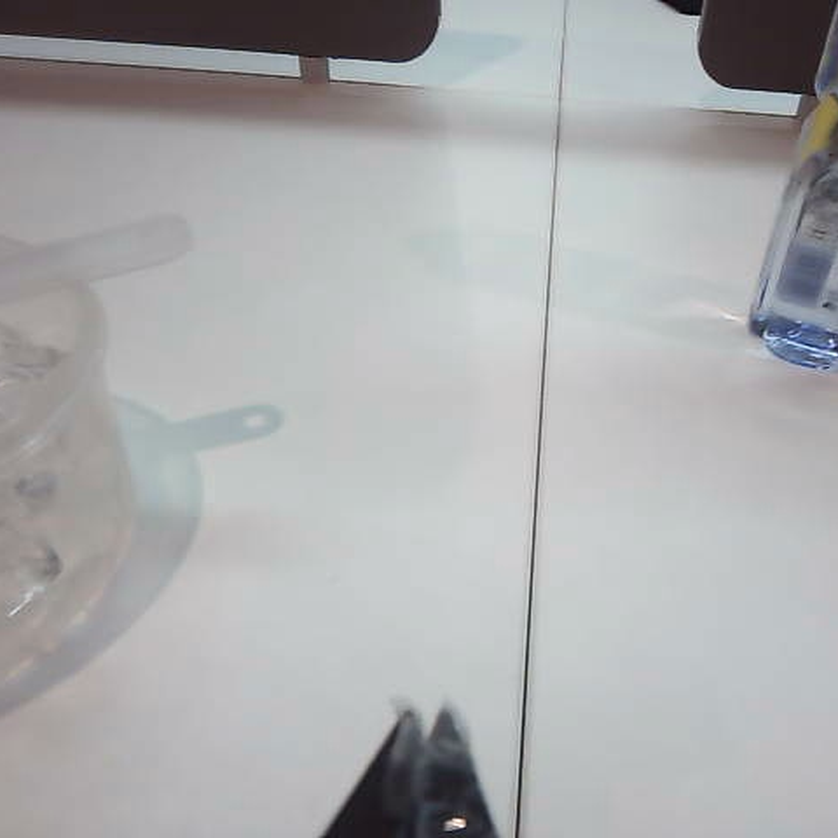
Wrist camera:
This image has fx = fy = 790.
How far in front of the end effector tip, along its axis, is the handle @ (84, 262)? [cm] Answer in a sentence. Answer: The along-axis distance from the fingertips to the handle @ (84, 262) works out to 31.5 centimetres.
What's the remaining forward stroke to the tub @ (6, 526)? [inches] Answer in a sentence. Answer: In the gripper's forward direction, the gap from the tips to the tub @ (6, 526) measures 3.9 inches.
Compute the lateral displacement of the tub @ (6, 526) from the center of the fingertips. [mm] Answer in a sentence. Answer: The lateral offset of the tub @ (6, 526) from the gripper fingertips is 125 millimetres to the left.
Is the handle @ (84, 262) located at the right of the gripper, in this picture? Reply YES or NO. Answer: NO.
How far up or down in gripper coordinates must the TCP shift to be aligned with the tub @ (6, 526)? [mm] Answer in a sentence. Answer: The TCP, moving up or down in gripper coordinates to center on the tub @ (6, 526), needs to go 53 millimetres down.
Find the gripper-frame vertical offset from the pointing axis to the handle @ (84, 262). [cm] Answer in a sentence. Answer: The TCP, moving up or down in the gripper's frame to center on the handle @ (84, 262), needs to go 6.2 centimetres down.
